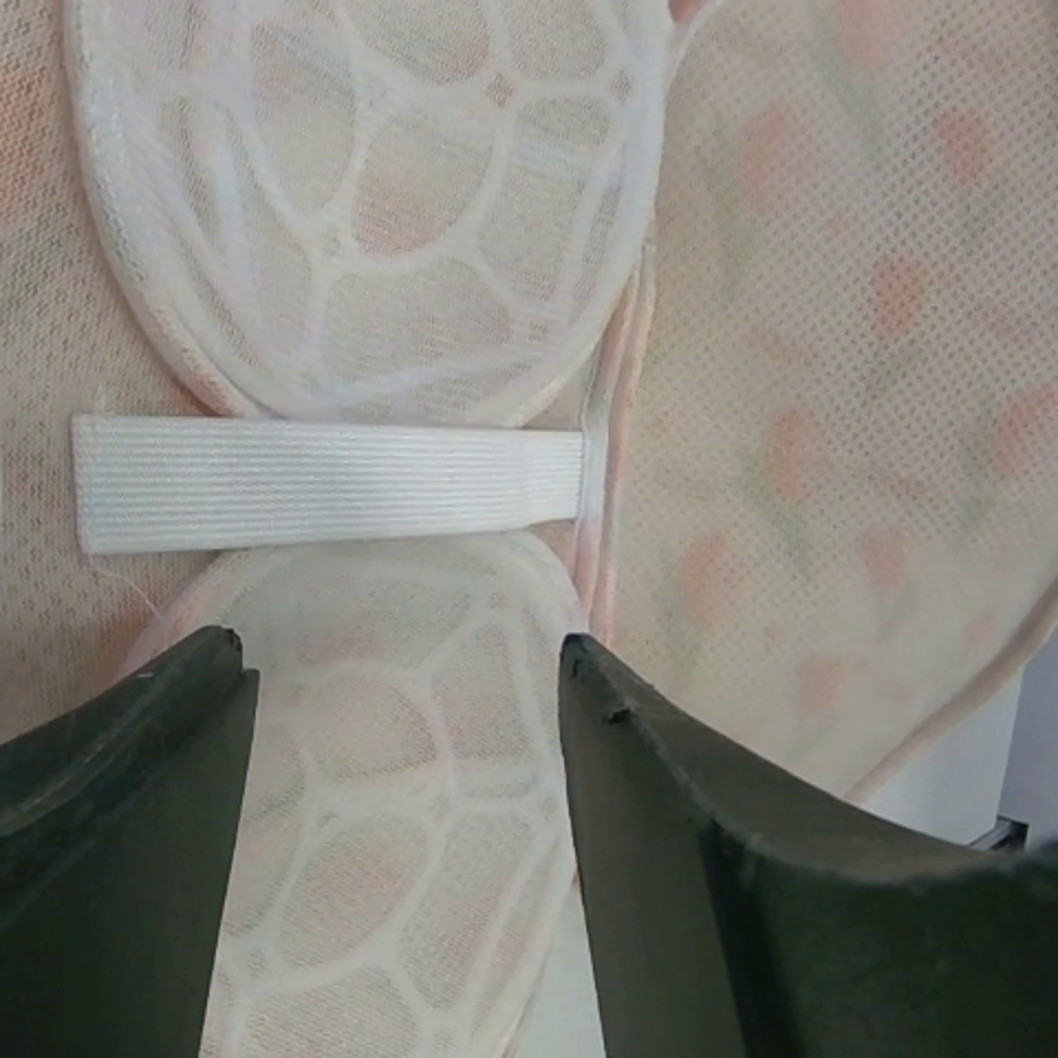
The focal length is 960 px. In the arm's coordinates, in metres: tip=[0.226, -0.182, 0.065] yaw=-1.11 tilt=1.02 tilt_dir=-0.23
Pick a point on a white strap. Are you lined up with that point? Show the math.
White strap: pixel (186, 483)
Where the gripper would land if lowered vertically: (227, 599)
Gap right in the picture ≈ -0.009 m
Gap up in the picture ≈ 0.024 m
Picture right, in the arm's axes = (cos(yaw), sin(yaw)) = (cos(-1.11), sin(-1.11)) = (0.445, -0.896)
Picture up, in the arm's axes = (-sin(yaw), cos(yaw)) = (0.896, 0.445)
Move = gap right · picture right + gap up · picture up = -0.009 · (0.445, -0.896) + 0.024 · (0.896, 0.445) = (0.017, 0.019) m
Target = tip + move = (0.226, -0.182) + (0.017, 0.019) = (0.243, -0.163) m
Length of the move = √(0.017² + 0.019²) = 0.025 m
Lined up (within 0.02 m)? 0.025 ≥ 0.02, so no
